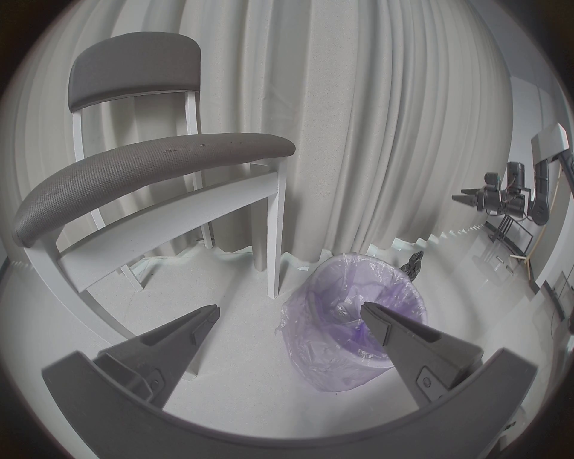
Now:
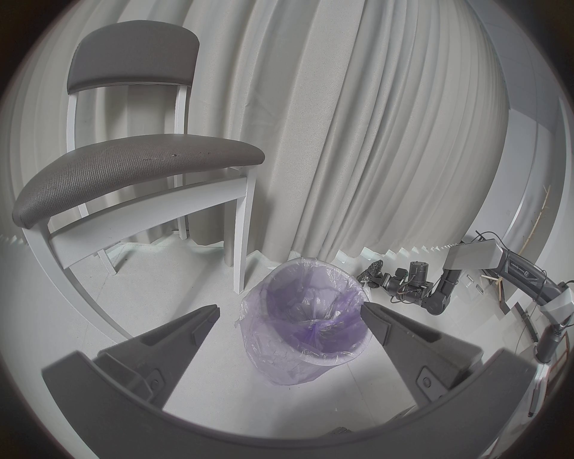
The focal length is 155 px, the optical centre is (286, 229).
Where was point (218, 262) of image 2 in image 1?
[248, 268]
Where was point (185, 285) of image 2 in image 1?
[216, 295]
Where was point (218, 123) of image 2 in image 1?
[233, 123]
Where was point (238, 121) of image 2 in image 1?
[256, 117]
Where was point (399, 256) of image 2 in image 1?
[429, 243]
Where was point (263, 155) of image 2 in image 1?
[293, 146]
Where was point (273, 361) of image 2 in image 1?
[328, 369]
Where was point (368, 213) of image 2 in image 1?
[396, 201]
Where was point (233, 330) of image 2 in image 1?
[273, 337]
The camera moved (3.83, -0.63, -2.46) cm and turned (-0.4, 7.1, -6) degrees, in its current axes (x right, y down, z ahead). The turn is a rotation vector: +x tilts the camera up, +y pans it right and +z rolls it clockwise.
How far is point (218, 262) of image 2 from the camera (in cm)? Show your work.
Match in image 1: (248, 268)
Lens distortion: small
Corrected for the turn = (248, 268) rotated by (0.4, -7.1, 6) degrees = (223, 263)
Disparity in x = 223 - 218 = 5 px, too small to triangulate
Estimated depth: about 58.1 cm
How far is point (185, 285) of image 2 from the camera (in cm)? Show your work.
Match in image 1: (216, 295)
Lens distortion: too large to triangulate
Estimated depth: about 45.7 cm
